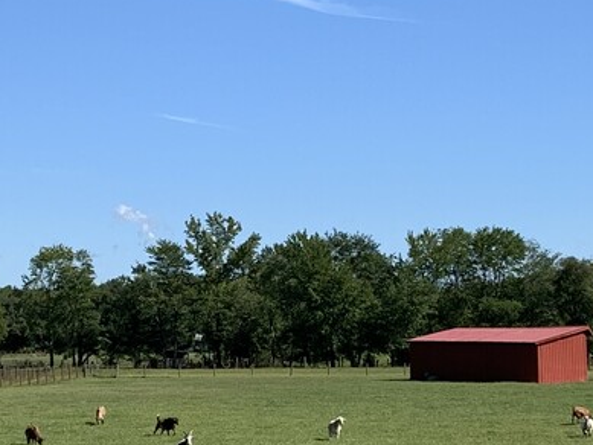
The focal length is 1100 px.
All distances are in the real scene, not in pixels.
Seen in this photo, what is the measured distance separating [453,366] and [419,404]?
28866 millimetres

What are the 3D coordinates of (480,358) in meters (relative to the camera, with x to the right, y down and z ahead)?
(12.64, 9.37, 75.15)

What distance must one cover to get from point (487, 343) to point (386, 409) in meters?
31.3

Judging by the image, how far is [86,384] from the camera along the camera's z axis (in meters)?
76.1

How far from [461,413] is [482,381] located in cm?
3233

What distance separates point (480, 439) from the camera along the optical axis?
30.9 metres

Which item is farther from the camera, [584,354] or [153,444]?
[584,354]

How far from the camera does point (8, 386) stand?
75035mm

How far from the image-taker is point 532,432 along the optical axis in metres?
33.5

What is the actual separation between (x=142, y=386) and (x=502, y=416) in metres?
35.8

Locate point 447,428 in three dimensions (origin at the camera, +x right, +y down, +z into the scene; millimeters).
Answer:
(4777, 6544, 34592)

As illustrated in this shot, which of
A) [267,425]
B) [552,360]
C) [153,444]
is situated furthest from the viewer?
[552,360]

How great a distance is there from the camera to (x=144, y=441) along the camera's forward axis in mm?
31406

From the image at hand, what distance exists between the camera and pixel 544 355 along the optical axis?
236ft

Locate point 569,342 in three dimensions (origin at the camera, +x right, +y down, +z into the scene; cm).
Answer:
(1854, 815, 7456)

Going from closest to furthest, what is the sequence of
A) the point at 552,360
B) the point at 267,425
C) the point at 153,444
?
1. the point at 153,444
2. the point at 267,425
3. the point at 552,360

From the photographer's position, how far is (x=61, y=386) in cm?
7389

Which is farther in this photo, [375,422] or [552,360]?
[552,360]

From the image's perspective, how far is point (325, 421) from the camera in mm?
38289

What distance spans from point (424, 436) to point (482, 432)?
2365 millimetres

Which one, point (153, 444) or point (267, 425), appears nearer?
point (153, 444)

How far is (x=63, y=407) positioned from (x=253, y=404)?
834 centimetres

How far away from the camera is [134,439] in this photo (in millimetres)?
31953
